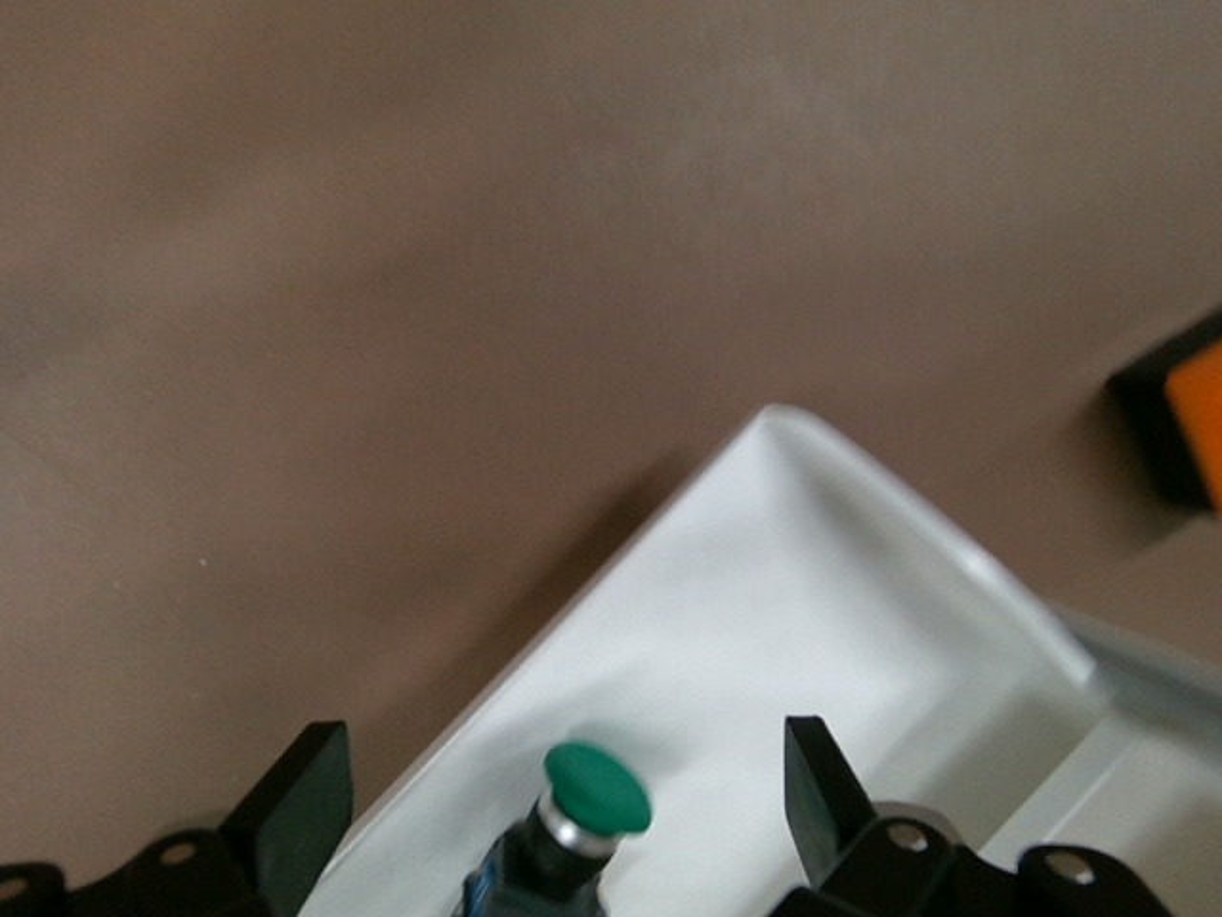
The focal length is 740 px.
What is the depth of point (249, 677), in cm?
31.6
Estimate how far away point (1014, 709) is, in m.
0.236
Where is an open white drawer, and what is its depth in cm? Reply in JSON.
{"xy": [839, 574], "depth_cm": 25.8}
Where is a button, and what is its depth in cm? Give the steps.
Location: (587, 814)
Edge pixels: (548, 752), (644, 830)
Apparent size = √((644 - 548)² + (830 - 752)²) = 124 px
Real size ≈ 3.8 cm
Distance = focal length × real size / apparent size = 740 × 3.8 / 124 = 22.7 cm
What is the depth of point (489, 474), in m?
0.319
